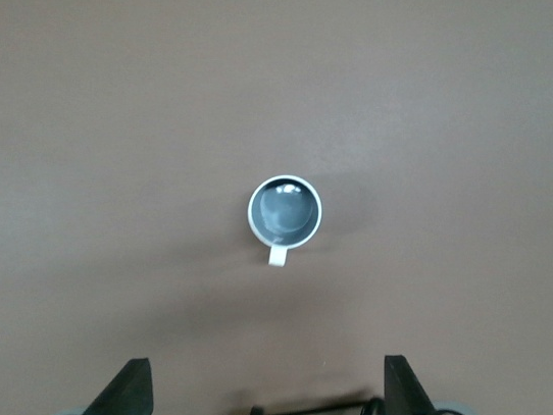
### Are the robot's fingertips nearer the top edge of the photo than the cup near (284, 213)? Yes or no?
no

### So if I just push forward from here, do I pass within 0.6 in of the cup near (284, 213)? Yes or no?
no

